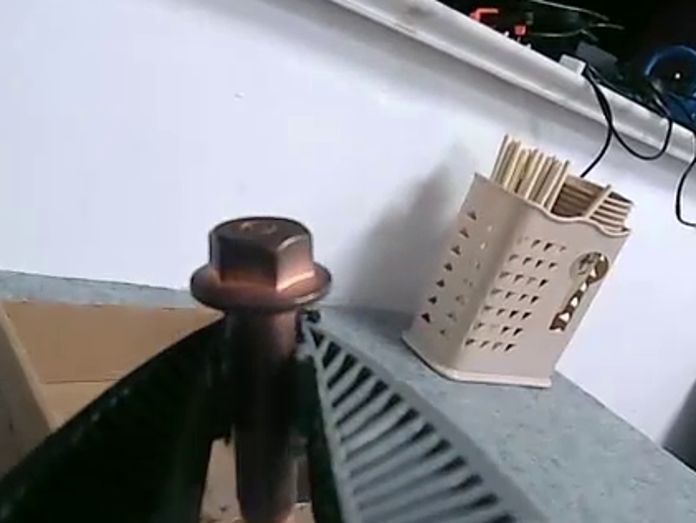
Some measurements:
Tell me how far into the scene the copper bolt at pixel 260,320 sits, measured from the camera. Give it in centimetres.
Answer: 11.7 cm
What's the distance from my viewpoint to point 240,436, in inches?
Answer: 4.9 in
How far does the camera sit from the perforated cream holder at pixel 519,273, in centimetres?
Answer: 61.2 cm
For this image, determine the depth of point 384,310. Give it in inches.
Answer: 28.5 in
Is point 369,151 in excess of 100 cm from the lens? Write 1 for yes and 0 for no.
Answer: 0
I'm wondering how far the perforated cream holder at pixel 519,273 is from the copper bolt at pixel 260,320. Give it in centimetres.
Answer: 51.8 cm
